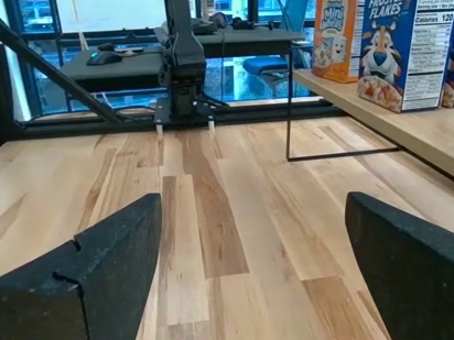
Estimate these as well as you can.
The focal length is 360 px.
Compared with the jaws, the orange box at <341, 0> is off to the right.
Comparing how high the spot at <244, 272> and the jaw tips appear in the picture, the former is lower.
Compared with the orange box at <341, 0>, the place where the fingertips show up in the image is lower.
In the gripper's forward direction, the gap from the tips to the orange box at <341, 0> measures 36.1 centimeters.
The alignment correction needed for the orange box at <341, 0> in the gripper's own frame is 12.8 centimeters to the right and 6.9 centimeters up.
